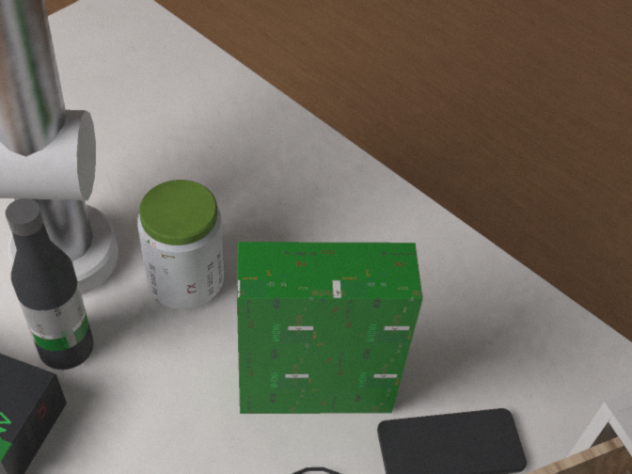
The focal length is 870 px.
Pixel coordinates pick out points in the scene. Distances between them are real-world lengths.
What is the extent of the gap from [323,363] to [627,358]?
373mm

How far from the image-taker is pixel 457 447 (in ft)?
2.949

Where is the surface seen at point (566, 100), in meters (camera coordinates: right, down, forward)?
(0.670, -0.366, 2.351)

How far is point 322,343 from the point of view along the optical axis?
810 millimetres

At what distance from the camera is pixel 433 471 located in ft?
2.890

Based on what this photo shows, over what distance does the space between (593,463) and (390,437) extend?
0.816ft

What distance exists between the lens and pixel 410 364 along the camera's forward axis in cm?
96.6

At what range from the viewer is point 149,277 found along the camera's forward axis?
0.970 metres

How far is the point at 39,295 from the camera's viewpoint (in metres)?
0.827

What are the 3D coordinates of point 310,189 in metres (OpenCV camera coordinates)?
(-0.007, -0.061, 1.116)

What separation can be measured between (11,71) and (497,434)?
1.950 feet

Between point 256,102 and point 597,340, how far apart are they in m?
0.547

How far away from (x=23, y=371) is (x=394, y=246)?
15.27 inches

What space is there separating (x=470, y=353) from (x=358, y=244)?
10.33 inches

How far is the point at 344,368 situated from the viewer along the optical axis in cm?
84.8

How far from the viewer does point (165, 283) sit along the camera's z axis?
37.43 inches

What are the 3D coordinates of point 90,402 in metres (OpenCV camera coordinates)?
(-0.237, 0.174, 0.915)

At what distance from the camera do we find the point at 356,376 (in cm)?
86.2

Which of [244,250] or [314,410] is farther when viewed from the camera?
[314,410]
